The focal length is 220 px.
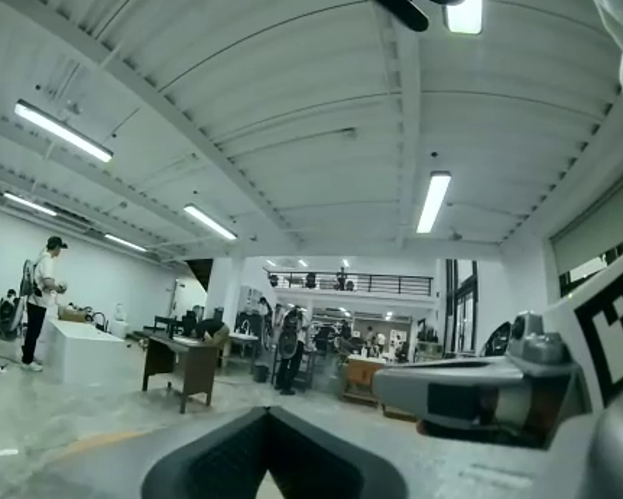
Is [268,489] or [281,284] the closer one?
[268,489]

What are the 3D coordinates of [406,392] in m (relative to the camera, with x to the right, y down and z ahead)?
(0.074, 0.099, 0.136)

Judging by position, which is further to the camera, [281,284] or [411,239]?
[281,284]

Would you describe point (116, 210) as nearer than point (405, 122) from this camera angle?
No

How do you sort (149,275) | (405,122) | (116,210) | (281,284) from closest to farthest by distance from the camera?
(405,122) < (116,210) < (149,275) < (281,284)

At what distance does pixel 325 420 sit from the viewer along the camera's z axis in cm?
214.8

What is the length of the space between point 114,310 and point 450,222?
699.4 centimetres

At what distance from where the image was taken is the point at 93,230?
11.858ft

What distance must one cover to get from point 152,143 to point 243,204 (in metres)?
1.53

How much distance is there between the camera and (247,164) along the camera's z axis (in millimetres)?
2445

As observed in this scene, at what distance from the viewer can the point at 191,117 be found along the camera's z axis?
179.6 cm

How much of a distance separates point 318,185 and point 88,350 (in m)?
3.40

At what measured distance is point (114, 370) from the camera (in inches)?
67.44

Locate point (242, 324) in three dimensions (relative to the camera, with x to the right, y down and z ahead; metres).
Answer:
(-1.421, 1.551, 4.201)

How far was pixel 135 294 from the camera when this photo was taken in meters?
4.36

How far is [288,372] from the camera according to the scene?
3.05 meters

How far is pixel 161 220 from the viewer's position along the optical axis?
3.80 metres

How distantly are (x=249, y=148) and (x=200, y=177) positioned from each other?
0.89 metres

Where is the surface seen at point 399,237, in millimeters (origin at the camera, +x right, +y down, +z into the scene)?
(1360, -205, 3448)

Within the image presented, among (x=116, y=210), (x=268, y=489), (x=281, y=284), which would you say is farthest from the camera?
(x=281, y=284)

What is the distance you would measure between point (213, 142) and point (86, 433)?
9.465 ft

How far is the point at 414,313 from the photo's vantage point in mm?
6988

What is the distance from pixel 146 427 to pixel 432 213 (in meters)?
3.52
